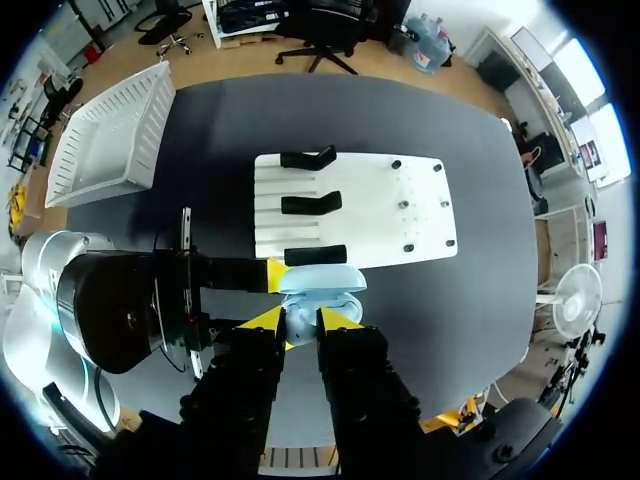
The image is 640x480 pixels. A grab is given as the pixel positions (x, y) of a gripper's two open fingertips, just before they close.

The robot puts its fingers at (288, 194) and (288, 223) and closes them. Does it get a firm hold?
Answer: Yes

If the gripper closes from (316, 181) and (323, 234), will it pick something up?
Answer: Yes

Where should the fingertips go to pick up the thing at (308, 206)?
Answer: [[308, 191], [311, 225]]

